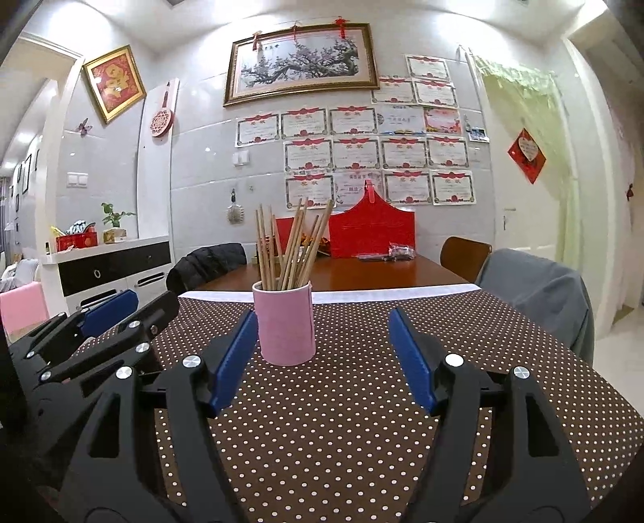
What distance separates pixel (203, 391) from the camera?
2.4 inches
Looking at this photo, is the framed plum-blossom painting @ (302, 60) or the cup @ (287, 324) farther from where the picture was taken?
the framed plum-blossom painting
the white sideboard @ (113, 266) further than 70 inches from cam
nope
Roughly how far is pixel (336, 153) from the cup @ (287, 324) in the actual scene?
46.2 inches
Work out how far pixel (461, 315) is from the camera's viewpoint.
16.0 inches
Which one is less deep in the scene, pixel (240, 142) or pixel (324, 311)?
pixel (324, 311)
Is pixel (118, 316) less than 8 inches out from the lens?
yep
